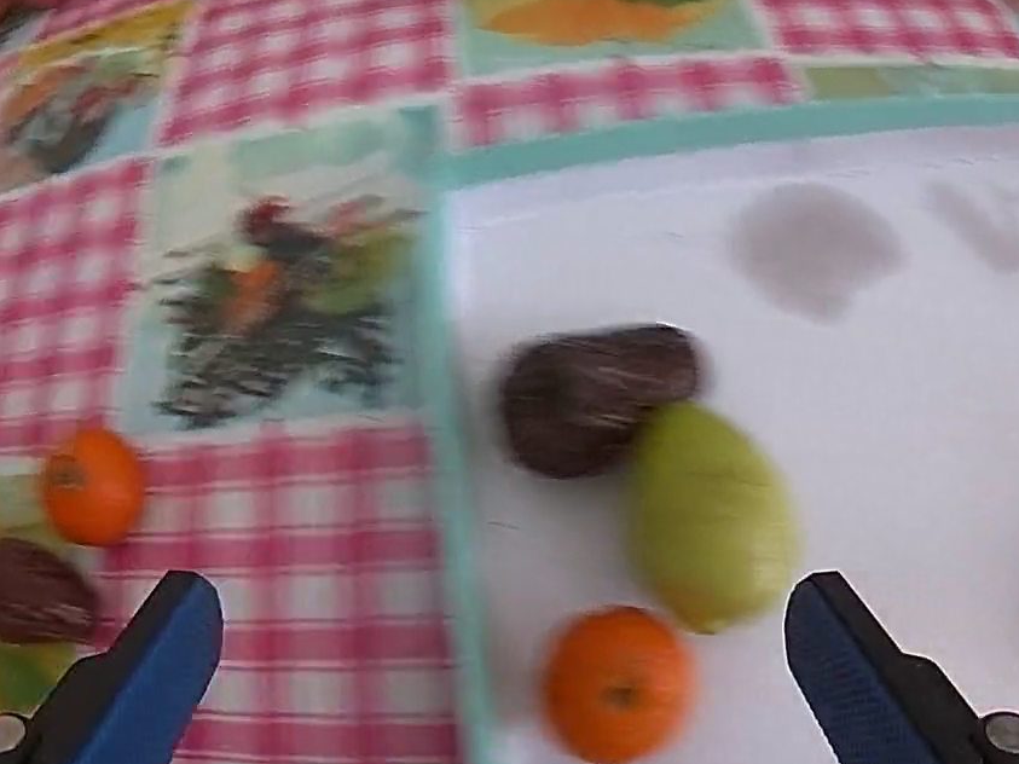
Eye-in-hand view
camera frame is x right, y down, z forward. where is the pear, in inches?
1.7, 1.2, 5.8
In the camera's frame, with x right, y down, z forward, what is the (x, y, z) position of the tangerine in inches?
1.0, 2.5, 5.6
